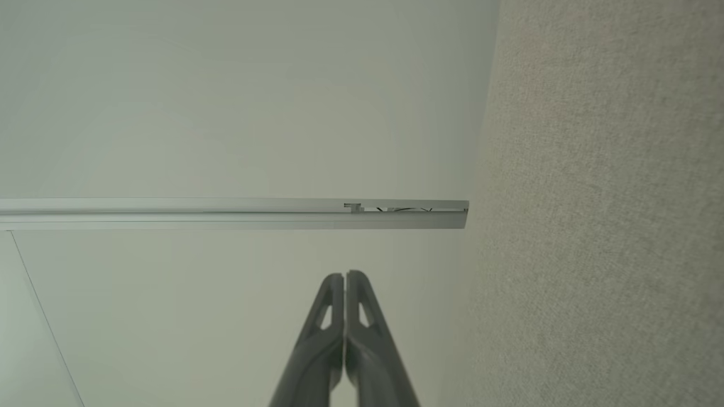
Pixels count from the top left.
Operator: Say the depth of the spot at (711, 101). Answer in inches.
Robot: 5.5
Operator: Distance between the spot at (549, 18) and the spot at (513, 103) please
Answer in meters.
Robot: 0.064
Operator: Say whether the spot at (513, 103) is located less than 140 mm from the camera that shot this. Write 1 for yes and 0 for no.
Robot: 0
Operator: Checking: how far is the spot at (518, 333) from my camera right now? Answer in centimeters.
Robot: 25.6
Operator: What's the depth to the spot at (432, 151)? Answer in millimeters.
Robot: 724
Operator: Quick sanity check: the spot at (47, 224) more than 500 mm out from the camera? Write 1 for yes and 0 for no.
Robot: 1
